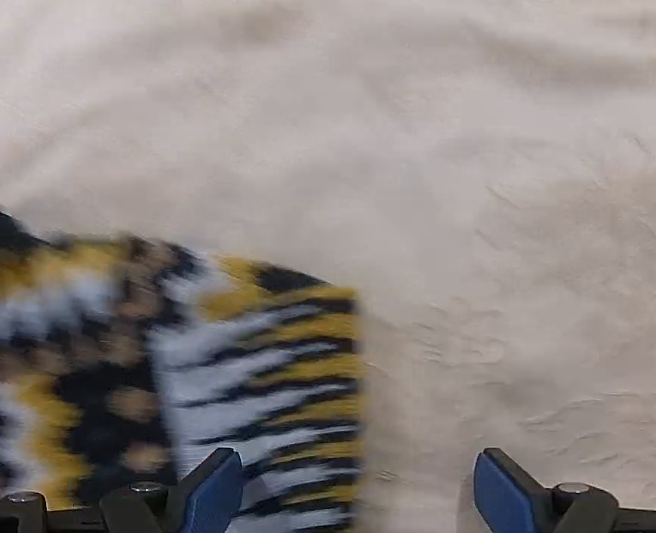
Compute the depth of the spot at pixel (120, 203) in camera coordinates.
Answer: Roughly 18.6 centimeters
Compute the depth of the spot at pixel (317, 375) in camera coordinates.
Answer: Roughly 15.0 centimeters
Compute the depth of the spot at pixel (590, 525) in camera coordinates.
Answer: Roughly 7.4 centimeters
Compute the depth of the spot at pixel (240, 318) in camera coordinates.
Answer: Roughly 16.2 centimeters
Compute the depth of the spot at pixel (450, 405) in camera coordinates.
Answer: Roughly 14.3 centimeters
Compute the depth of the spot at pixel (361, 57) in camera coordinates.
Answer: Roughly 19.3 centimeters
